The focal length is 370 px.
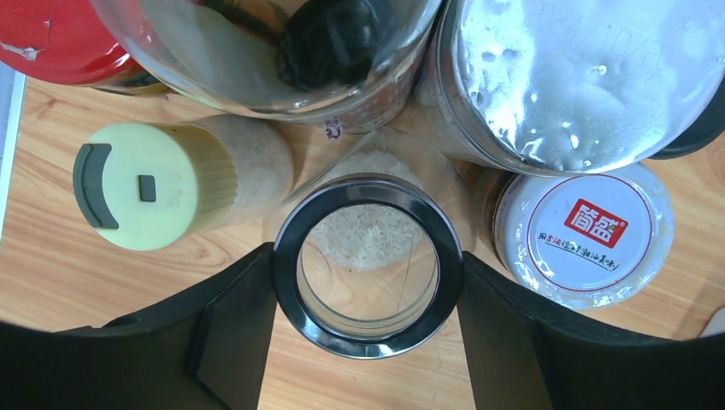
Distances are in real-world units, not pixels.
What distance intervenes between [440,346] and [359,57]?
222 millimetres

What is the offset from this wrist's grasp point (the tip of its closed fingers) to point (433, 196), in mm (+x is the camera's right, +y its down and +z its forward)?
(40, -26, 77)

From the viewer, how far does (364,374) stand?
0.255m

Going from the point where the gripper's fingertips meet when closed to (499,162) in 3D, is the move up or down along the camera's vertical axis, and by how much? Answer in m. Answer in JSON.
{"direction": "up", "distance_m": 0.030}

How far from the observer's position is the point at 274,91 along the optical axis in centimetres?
7.1

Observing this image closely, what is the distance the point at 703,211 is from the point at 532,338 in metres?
0.224

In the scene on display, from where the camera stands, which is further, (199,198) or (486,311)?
(199,198)

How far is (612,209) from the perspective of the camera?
130 mm

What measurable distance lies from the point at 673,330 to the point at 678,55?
23.9 centimetres

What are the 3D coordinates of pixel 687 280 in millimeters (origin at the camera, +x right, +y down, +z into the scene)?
(200, 45, 229)

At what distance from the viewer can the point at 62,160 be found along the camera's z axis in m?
0.240

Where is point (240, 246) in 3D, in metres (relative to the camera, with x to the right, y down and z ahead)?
(-0.085, 0.025, 0.244)

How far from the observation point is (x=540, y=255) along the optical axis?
0.445 feet

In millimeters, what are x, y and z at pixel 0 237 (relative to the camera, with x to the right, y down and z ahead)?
(-255, 19, 253)

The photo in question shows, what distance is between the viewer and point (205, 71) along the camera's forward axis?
0.221 feet

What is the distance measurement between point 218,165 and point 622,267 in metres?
0.153

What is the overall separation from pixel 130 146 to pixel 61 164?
0.168 metres

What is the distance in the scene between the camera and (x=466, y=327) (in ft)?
0.417

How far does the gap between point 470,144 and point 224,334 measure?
0.076 meters

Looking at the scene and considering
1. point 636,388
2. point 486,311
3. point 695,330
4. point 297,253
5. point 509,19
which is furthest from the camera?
point 695,330

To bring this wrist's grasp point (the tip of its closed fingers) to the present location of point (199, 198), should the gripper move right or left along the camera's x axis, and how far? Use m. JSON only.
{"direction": "left", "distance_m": 0.058}

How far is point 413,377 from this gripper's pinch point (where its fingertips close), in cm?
14.6

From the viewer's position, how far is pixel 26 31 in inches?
3.60

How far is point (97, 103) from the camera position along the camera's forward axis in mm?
232

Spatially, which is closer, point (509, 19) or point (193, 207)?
point (509, 19)

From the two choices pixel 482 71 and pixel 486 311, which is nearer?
pixel 482 71

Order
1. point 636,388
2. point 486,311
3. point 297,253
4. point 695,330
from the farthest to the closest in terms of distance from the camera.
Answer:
point 695,330, point 297,253, point 486,311, point 636,388
